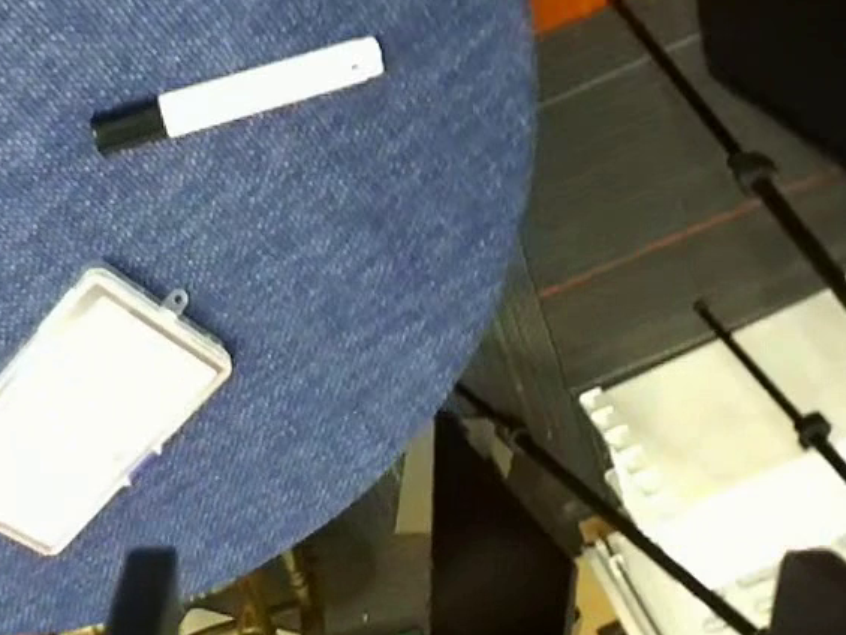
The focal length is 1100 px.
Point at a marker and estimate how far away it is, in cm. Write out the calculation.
Position in the image: (339, 66)
Endpoints: (95, 136), (380, 55)
Apparent size = sqrt((380 - 95)^2 + (136 - 55)^2) = 296 px
Physical size: about 14.2 cm
Distance = focal length * physical size / apparent size = 1100 * 14.2 / 296 = 52.8 cm
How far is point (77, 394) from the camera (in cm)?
60.0
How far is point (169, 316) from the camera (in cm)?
58.3
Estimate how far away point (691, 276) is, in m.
1.615
